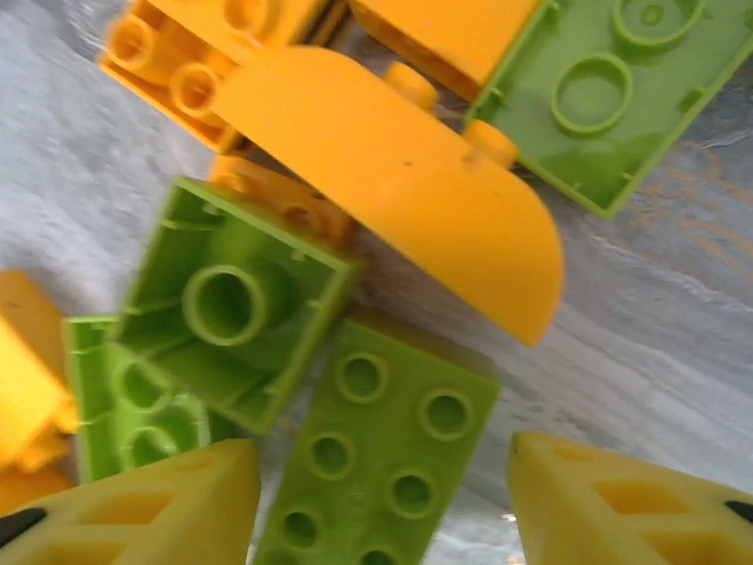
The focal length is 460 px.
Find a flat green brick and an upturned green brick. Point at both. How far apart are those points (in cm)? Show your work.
Flat green brick: pixel (377, 459), depth ~ 8.4 cm
Upturned green brick: pixel (230, 300), depth ~ 8.3 cm
Gap in the image plane ~ 3.9 cm
Depth gap = 8.4 - 8.3 = 0.1 cm
Total distance = sqrt(gap in the image plane**2 + depth gap**2) = sqrt(3.9**2 + 0.1**2) = 3.9 cm
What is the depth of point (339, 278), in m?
0.071
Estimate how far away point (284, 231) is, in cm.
7.3
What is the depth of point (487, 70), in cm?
8.1
